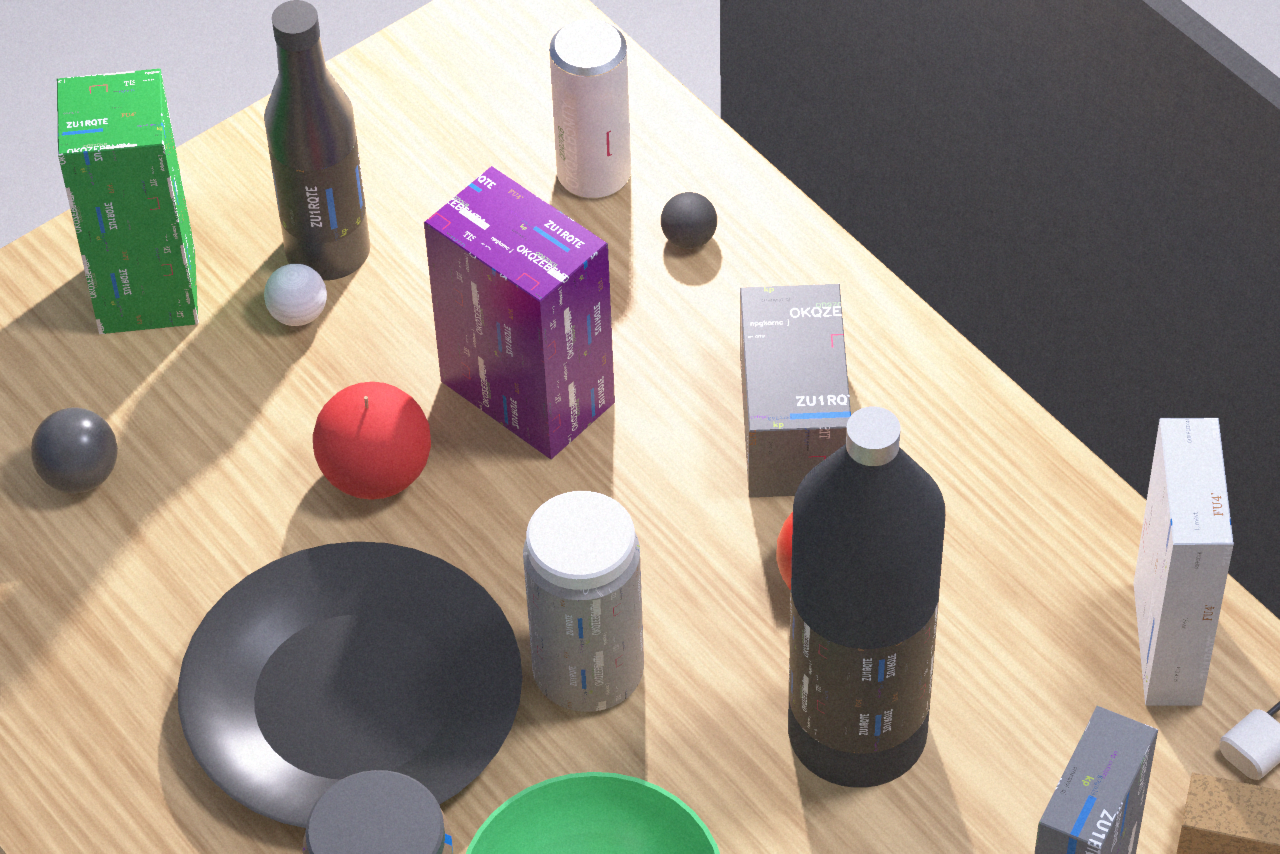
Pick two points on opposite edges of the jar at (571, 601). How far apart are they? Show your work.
Real size ≈ 7.0 cm
Edges: (527, 604), (641, 598)
Apparent size = √((641 - 527)² + (604 - 598)²) = 114 px
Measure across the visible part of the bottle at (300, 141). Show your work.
Real size ≈ 5.9 cm
Edges: (268, 146), (355, 133)
Apparent size = √((355 - 268)² + (146 - 133)²) = 88 px
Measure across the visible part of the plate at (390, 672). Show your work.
Real size ≈ 21.7 cm
Edges: (178, 709), (519, 651)
Apparent size = √((519 - 178)² + (709 - 651)²) = 346 px
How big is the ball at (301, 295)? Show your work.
Real size ≈ 4.2 cm
Edges: (264, 295), (326, 295)
Apparent size = 326 - 264 = 62 px
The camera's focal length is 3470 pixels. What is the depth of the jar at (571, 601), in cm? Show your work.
Distance = focal length × real size / apparent size = 3470 × 7.0 / 114 = 213.1 cm
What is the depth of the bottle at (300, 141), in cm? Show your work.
Distance = focal length × real size / apparent size = 3470 × 5.9 / 88 = 232.6 cm
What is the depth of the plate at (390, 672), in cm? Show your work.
Distance = focal length × real size / apparent size = 3470 × 21.7 / 346 = 217.6 cm
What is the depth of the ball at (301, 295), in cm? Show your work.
Distance = focal length × real size / apparent size = 3470 × 4.2 / 62 = 235.1 cm
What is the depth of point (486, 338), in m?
2.268
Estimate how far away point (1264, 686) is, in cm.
219.4
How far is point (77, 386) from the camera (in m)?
2.362
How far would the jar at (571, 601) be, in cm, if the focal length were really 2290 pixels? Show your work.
Distance = focal length × real size / apparent size = 2290 × 7.0 / 114 = 140.6 cm
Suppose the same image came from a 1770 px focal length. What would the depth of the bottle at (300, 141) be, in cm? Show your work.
Distance = focal length × real size / apparent size = 1770 × 5.9 / 88 = 118.7 cm
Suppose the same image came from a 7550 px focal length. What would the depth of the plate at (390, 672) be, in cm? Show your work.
Distance = focal length × real size / apparent size = 7550 × 21.7 / 346 = 473.5 cm
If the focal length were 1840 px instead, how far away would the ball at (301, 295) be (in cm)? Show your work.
Distance = focal length × real size / apparent size = 1840 × 4.2 / 62 = 124.6 cm
